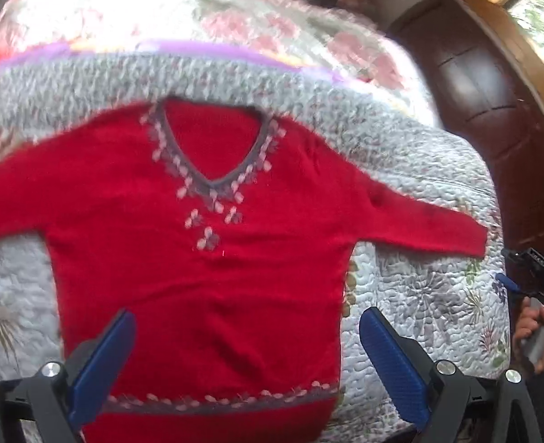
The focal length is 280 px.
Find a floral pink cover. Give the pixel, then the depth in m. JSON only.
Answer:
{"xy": [248, 26], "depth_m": 0.893}

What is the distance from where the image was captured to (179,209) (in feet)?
1.206

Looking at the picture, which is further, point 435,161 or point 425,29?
point 425,29

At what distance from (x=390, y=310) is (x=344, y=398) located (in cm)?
19.1

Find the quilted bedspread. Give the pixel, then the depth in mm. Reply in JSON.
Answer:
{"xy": [424, 307], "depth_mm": 504}

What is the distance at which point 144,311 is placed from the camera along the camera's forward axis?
311 millimetres

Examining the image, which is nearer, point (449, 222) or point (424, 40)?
point (449, 222)

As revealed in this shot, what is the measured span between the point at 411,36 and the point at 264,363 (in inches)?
66.88

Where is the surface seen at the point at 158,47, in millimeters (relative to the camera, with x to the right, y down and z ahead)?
(-202, -324, 406)

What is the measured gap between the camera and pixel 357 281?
441 millimetres

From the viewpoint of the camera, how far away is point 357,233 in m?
0.470

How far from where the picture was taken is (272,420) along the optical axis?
33.0 centimetres

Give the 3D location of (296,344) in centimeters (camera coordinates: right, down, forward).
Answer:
(3.8, 17.5, 36.9)

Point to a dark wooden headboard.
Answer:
[488,113]

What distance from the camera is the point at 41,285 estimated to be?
26.7cm

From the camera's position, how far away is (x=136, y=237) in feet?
1.099

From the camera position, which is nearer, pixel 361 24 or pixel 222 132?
pixel 222 132

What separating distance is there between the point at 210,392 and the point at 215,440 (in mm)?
87

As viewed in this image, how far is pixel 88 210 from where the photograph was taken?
318 millimetres

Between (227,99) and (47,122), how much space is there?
0.309 metres

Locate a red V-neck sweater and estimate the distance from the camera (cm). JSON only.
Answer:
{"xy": [198, 248], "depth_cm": 36.2}
